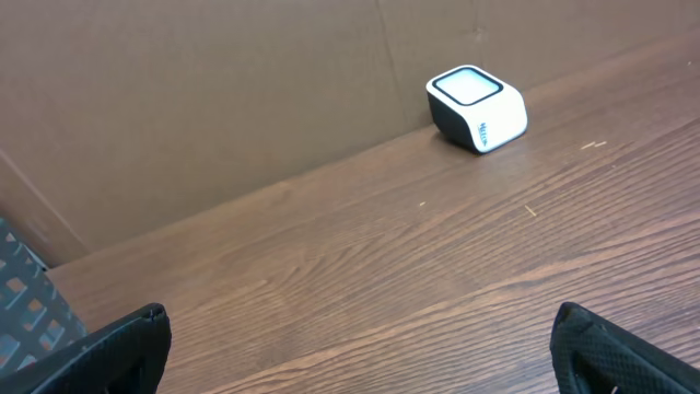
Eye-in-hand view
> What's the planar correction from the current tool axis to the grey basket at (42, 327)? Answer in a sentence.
The alignment correction needed for the grey basket at (42, 327) in the end effector's frame is 9.4 inches left and 5.4 inches down.
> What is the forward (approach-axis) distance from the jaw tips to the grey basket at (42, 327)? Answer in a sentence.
Only counting the approach direction, the grey basket at (42, 327) is forward of the fingertip plane by 5.1 inches.
